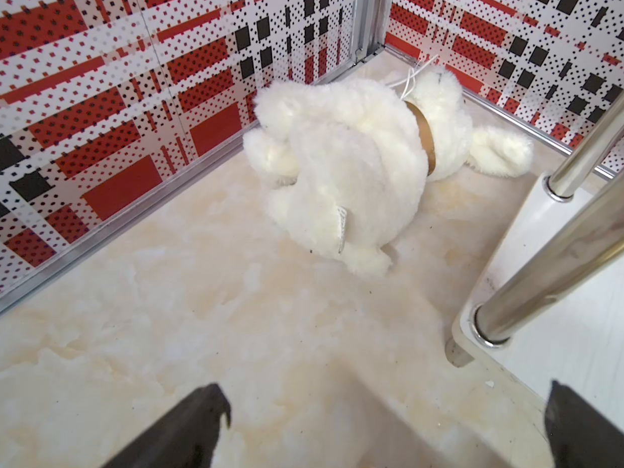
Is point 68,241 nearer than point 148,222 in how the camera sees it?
No

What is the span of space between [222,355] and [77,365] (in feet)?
0.315

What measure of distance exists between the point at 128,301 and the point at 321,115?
206 millimetres

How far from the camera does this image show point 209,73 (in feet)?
1.242

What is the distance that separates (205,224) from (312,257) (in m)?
0.103

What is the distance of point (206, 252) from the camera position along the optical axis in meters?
0.327

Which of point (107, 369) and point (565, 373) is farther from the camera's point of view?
point (107, 369)

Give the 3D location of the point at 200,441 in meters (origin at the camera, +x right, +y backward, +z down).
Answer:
(-0.028, -0.100, 0.051)

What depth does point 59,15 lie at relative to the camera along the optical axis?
0.265 metres

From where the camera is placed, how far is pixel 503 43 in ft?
1.393

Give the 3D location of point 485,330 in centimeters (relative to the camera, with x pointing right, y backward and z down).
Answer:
(11.8, -21.5, 6.1)

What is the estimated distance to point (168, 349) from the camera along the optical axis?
0.287 m

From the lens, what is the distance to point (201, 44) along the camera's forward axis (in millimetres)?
354

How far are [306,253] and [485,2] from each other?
40.0 cm

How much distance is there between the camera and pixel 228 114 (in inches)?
17.09

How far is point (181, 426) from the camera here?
0.093 m

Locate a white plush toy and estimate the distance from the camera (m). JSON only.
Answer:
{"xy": [352, 165], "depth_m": 0.237}

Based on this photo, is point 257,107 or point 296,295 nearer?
point 257,107
